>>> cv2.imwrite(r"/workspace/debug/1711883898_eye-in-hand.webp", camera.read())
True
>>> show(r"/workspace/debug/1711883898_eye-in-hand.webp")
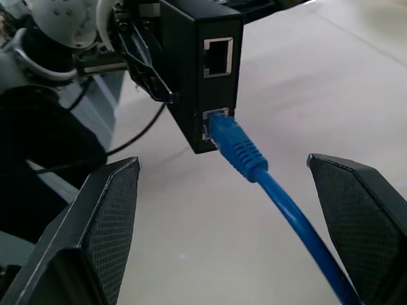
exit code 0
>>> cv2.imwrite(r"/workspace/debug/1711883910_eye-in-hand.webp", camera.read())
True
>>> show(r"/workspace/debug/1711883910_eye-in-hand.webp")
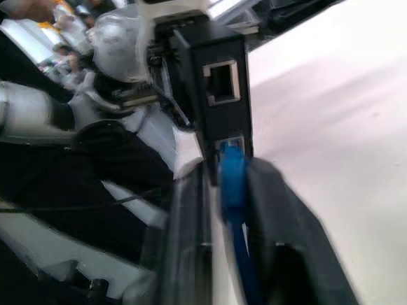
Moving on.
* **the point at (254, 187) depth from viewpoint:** 76 millimeters
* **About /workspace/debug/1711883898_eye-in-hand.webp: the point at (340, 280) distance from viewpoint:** 71 millimeters
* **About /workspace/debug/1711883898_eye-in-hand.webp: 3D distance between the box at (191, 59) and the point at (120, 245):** 81 millimeters
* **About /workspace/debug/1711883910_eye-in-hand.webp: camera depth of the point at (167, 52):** 152 millimeters
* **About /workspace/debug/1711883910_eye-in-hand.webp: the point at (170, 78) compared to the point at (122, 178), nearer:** The point at (170, 78)
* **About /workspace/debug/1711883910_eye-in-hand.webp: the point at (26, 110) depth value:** 301 millimeters
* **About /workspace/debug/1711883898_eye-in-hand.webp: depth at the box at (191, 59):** 119 millimeters
